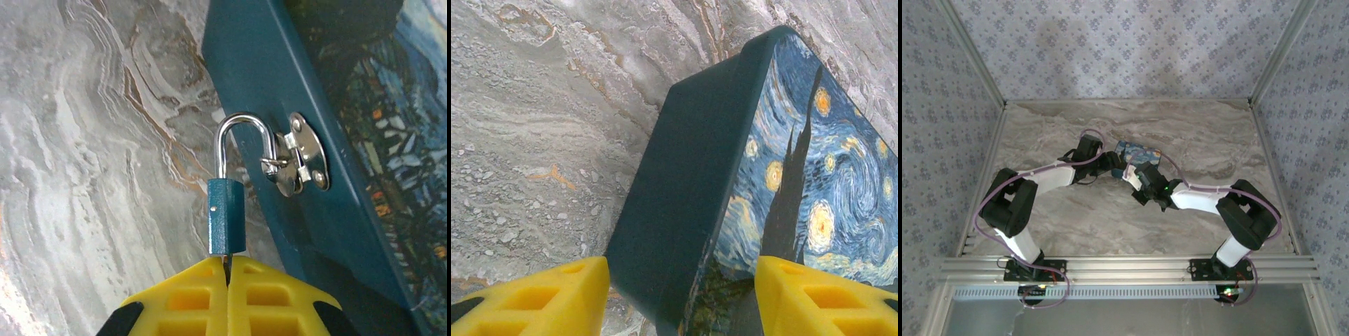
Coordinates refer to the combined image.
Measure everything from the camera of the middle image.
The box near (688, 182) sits 3.2 centimeters from the gripper's fingertips.
